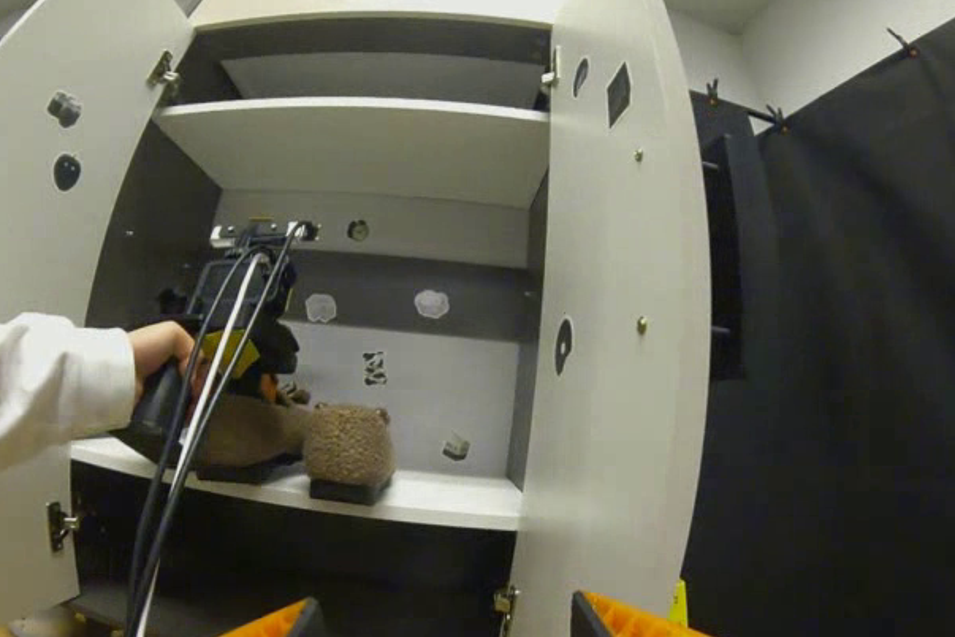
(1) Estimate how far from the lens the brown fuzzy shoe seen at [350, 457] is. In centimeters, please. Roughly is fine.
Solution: 42
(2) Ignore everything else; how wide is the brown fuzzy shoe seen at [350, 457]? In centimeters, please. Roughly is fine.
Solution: 8
